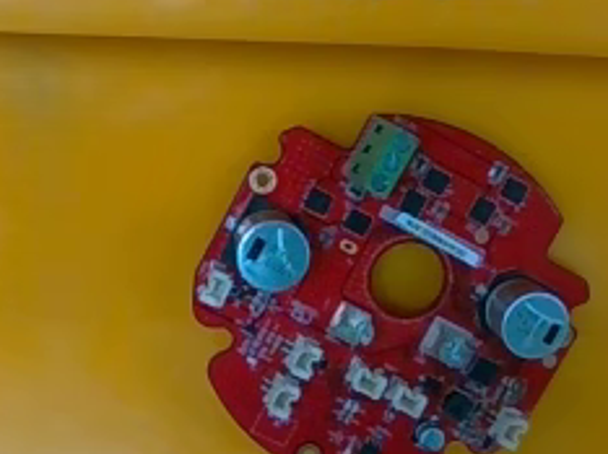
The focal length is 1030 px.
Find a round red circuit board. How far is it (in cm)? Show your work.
Position in the image: (310, 359)
Edges: (223, 218), (547, 384)
Span in the image = √((547 - 223)² + (384 - 218)²) = 364 px
Real span ≈ 9.1 cm
Distance from the camera = focal length × real span / span in the image = 1030 × 9.1 / 364 = 25.8 cm
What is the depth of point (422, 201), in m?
0.239
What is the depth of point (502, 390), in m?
0.253
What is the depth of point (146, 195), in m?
0.240
